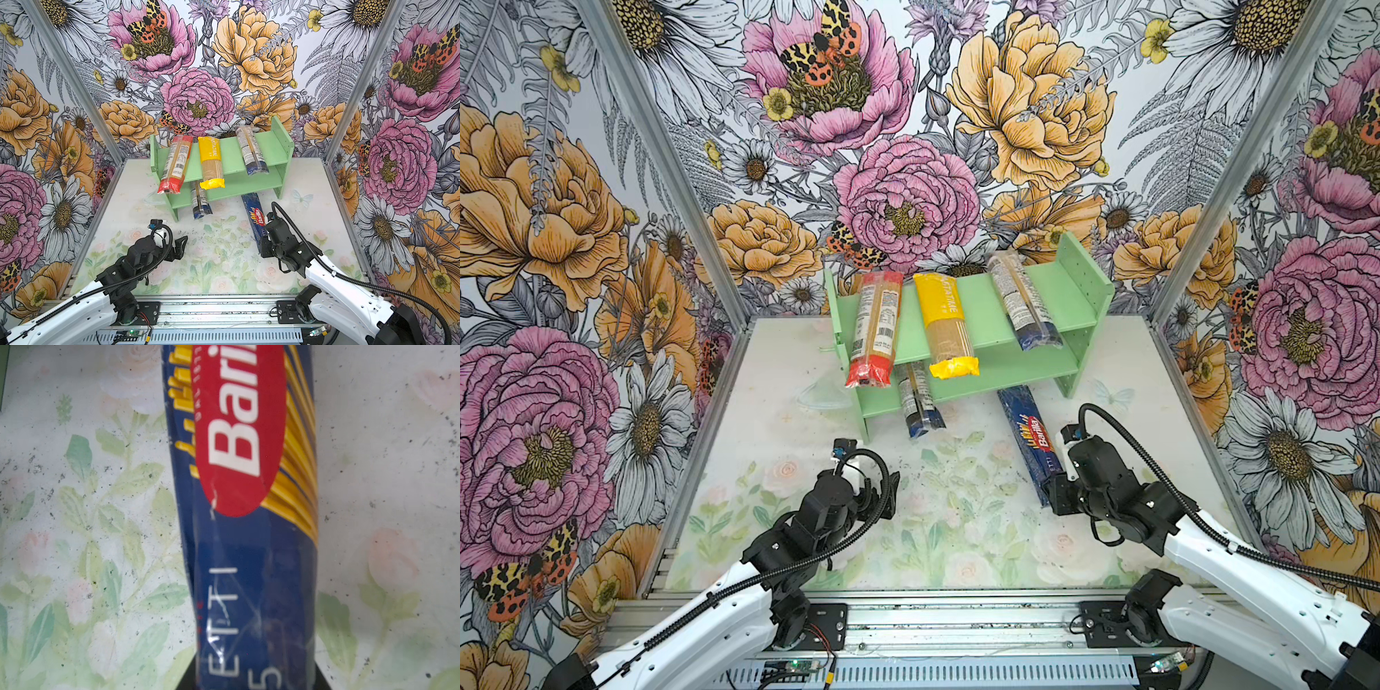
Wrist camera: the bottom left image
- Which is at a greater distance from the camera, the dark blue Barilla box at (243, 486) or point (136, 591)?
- Point (136, 591) is the more distant one.
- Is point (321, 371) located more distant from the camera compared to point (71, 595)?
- No
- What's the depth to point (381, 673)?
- Its depth is about 0.146 m.
